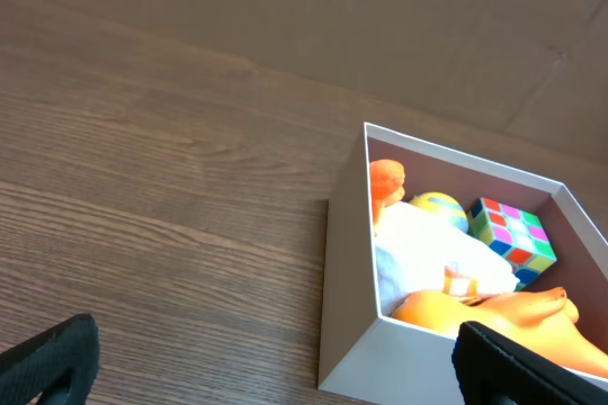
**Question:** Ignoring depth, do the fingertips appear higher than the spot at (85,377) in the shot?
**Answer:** yes

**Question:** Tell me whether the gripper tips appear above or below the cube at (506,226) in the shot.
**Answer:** below

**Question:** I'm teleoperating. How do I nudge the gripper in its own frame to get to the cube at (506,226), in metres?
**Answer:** right by 0.20, down by 0.08, forward by 0.20

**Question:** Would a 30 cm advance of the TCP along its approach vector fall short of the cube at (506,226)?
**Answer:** no

